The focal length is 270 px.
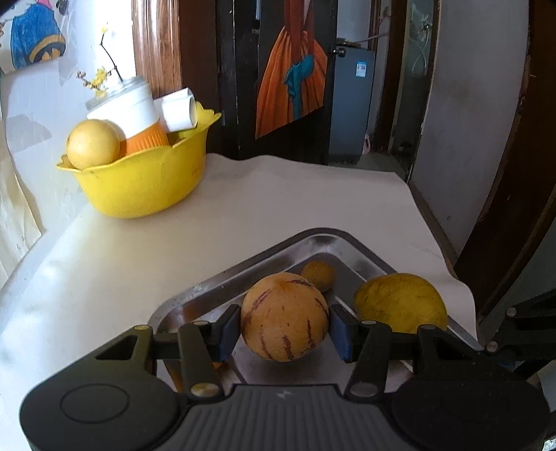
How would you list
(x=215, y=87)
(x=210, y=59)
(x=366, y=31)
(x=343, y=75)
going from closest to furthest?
(x=210, y=59) < (x=215, y=87) < (x=343, y=75) < (x=366, y=31)

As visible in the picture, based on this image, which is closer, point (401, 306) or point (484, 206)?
point (401, 306)

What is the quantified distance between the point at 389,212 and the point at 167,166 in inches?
10.61

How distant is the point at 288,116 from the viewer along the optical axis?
88.4cm

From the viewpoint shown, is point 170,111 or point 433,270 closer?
point 433,270

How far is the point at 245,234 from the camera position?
287 millimetres

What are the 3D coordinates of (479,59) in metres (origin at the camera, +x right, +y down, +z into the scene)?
(0.798, -0.694, 0.706)

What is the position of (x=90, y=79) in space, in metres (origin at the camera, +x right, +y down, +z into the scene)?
(-0.259, -0.208, 0.266)

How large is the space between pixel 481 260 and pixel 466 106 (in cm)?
66.5

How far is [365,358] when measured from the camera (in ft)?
0.233

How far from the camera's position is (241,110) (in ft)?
2.100

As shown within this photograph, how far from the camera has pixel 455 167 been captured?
1.029 m

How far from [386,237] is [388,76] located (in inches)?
81.77

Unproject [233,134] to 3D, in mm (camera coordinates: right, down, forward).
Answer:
(-113, -231, 653)

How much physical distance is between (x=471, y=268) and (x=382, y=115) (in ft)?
5.346

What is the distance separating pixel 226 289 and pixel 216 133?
0.481 m

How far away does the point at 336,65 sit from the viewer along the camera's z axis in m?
1.378

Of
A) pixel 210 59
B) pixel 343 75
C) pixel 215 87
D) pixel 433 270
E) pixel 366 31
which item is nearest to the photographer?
pixel 433 270

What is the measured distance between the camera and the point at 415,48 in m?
1.553

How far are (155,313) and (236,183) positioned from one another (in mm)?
222

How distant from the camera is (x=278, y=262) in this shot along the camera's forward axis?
0.241 metres

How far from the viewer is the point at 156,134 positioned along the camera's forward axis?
0.916ft

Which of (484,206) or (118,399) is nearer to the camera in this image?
(118,399)
